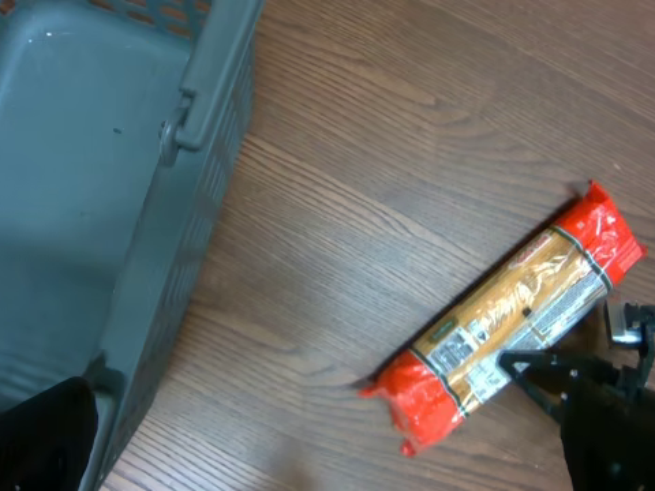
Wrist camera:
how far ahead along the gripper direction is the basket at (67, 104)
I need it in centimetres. About 35.8 centimetres.
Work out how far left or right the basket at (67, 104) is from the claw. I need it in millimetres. 240 millimetres to the left.
